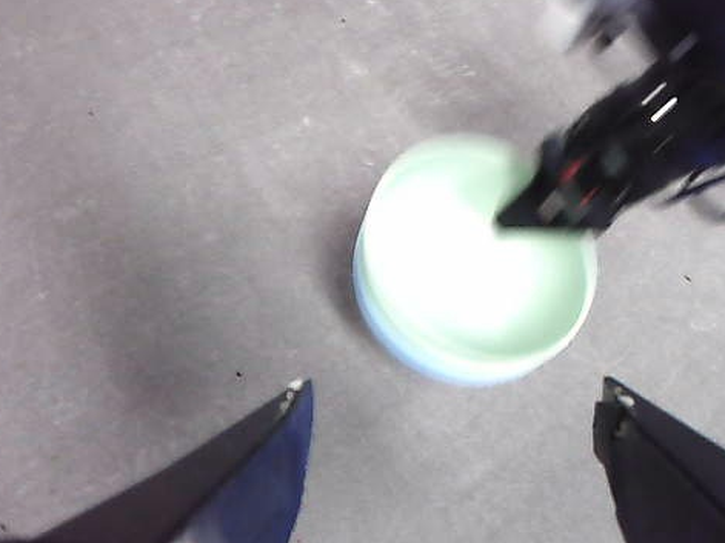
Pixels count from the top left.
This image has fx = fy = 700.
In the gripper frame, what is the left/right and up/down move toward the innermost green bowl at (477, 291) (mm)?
Right: 12 mm and down: 88 mm.
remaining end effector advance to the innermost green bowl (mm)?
Roughly 272 mm.
